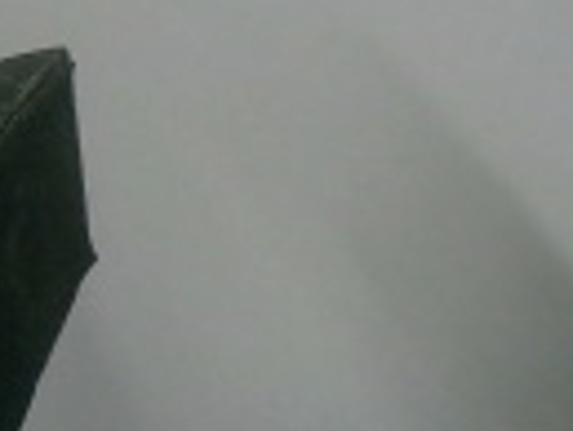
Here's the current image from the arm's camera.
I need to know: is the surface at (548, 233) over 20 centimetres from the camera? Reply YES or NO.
NO.
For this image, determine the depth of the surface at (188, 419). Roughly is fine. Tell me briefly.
Around 15 centimetres.
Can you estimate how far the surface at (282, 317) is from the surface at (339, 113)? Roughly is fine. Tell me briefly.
Roughly 4 centimetres in a straight line.
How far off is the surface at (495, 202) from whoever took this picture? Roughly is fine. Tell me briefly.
15 centimetres, roughly.
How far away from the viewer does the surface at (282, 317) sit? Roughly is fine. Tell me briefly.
Roughly 15 centimetres.
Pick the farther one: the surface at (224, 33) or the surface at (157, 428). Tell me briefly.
the surface at (224, 33)
